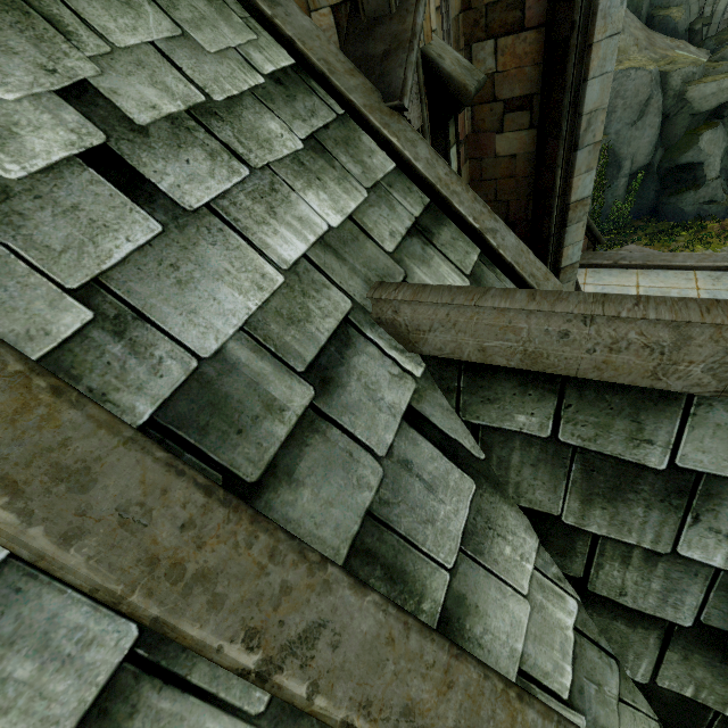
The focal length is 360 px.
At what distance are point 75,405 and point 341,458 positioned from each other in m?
1.43

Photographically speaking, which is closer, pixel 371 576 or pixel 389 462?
pixel 371 576

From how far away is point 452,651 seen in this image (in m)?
2.16

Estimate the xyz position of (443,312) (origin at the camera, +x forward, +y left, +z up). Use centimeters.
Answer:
(268, -58, 38)

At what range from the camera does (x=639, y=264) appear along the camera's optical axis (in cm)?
1055

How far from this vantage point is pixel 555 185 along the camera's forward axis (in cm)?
673

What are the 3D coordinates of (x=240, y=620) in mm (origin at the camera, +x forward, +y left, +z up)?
(1687, 572, -1188)

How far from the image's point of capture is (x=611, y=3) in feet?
16.5

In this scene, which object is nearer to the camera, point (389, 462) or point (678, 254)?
point (389, 462)

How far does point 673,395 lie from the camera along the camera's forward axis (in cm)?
227

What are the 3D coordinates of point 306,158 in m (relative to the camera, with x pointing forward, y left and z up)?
(3.18, 0.50, 1.79)

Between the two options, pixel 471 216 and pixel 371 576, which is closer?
pixel 371 576

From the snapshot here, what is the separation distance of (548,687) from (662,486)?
1644 millimetres

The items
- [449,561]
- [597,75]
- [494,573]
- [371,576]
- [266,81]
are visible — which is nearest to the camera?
[371,576]

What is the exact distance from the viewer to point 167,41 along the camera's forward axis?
9.25 ft

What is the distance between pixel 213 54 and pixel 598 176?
80.2ft

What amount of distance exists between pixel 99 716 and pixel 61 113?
3107 millimetres

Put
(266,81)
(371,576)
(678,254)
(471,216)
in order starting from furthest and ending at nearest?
(678,254)
(471,216)
(266,81)
(371,576)

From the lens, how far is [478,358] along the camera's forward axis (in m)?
2.72

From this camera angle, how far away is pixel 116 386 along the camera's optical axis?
6.11 ft

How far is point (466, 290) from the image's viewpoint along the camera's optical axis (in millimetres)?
2650

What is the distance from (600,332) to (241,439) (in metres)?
2.23

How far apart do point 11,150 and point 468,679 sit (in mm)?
3948
